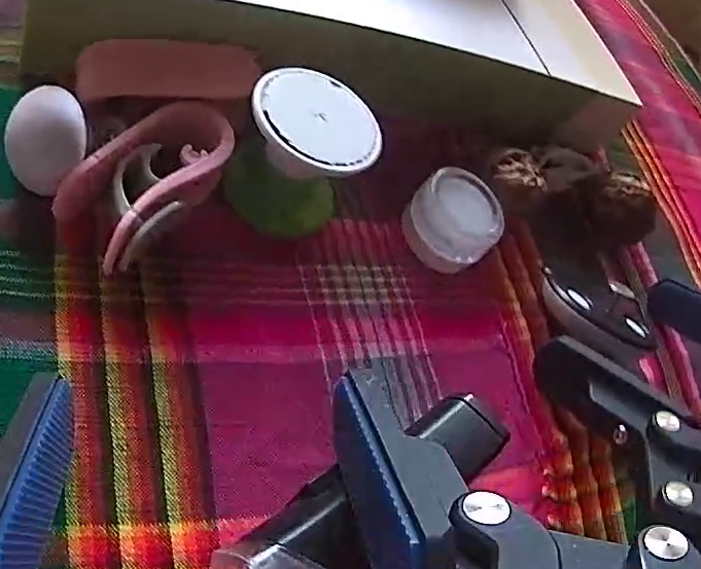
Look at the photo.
Checking: how far is the surface at (468,199) from my camera right now? 18.5 centimeters
From the camera, how far is the surface at (1,242)? 12.9 centimeters
Tell me the distance from the camera to the surface at (40,31). 13.7 centimeters
Give an estimate of the distance between the surface at (253,421) and the surface at (40,31). 11.0 centimeters
Give the 3D distance separating the surface at (245,403) and the surface at (468,199). 9.0 centimeters
What depth would a depth sensor at the camera report for the surface at (245,403)? 14.0 centimeters
